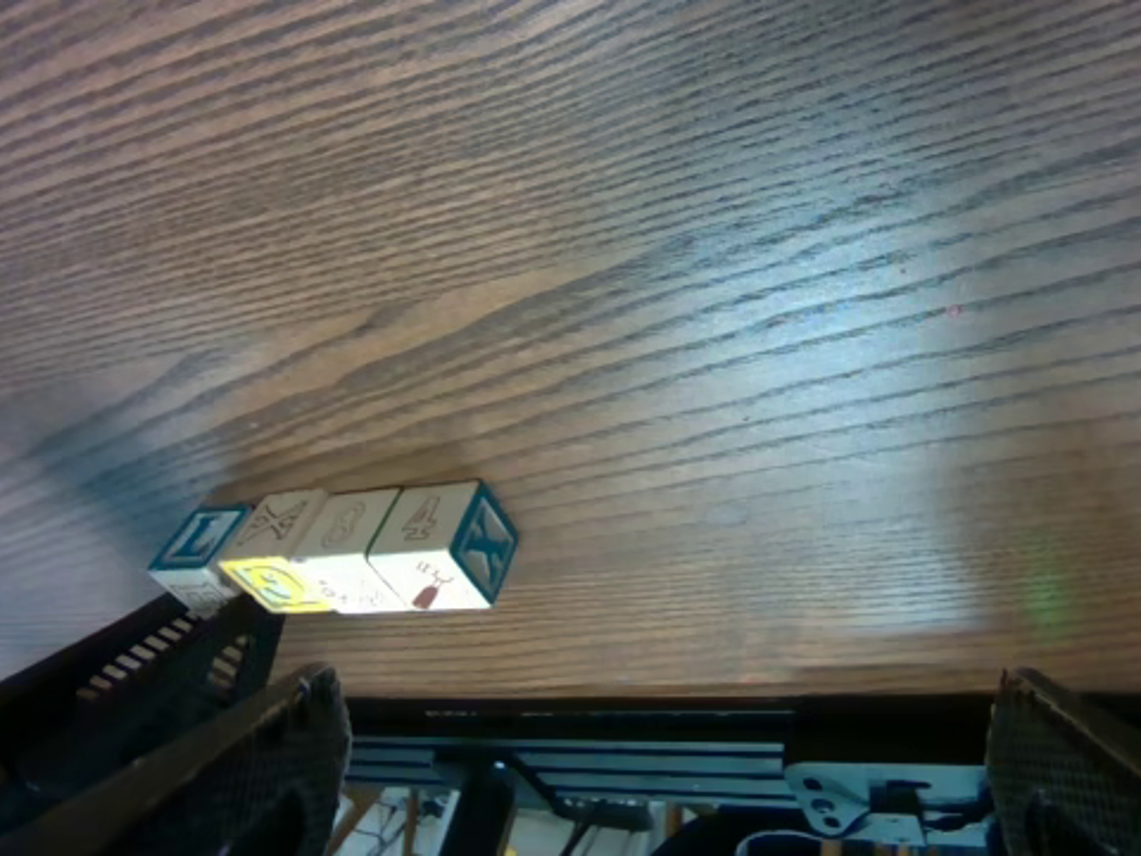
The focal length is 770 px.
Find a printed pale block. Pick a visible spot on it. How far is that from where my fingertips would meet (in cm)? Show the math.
Where the fingertips would meet: pixel (661, 708), depth ≈ 9.5 cm
Printed pale block: pixel (255, 562), depth ≈ 25.2 cm
Forward = object depth − fingertip depth = 25.2 − 9.5 = 15.7 cm
Right of the fingertips ≈ -13.4 cm
Down from the fingertips ≈ 1.0 cm
Straight-line distance = √(forward² + right² + down²) = √(15.7² + (-13.4)² + 1.0²) = 20.7 cm
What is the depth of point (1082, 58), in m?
0.135
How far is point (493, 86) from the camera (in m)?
0.158
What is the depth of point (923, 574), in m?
0.240
